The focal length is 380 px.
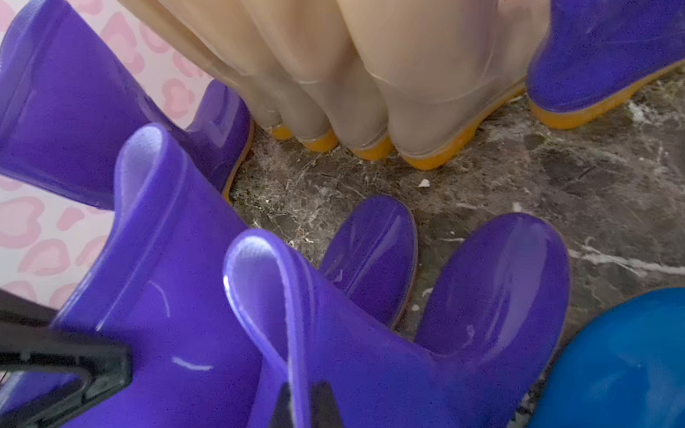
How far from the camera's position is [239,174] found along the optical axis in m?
0.490

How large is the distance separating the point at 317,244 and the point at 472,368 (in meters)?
0.199

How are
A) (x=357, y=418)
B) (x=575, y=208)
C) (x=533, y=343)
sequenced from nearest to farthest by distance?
1. (x=357, y=418)
2. (x=533, y=343)
3. (x=575, y=208)

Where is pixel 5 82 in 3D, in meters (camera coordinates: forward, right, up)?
(0.239, -0.245, 0.089)

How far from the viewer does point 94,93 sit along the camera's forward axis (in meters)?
0.299

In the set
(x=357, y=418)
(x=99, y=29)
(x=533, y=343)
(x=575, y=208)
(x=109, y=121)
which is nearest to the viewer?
(x=357, y=418)

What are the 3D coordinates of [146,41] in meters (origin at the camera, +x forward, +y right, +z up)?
(0.530, -0.304, 0.248)

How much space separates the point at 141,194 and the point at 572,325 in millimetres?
318

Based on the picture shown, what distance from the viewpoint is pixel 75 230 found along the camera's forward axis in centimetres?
53.4

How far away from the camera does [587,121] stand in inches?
14.03

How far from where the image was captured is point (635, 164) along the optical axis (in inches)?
13.27

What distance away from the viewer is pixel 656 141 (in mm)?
338

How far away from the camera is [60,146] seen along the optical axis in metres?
0.266

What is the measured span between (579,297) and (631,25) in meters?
0.187

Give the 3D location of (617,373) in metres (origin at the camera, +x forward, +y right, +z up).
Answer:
(0.260, 0.167, -0.090)

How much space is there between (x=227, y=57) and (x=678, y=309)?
1.162 feet

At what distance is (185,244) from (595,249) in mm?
317

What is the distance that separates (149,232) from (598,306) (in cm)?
32.2

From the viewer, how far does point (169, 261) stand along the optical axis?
0.464 feet

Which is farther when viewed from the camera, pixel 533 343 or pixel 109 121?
pixel 109 121

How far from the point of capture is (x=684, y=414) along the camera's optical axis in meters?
0.241

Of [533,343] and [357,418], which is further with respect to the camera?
[533,343]

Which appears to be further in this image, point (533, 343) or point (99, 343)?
point (533, 343)
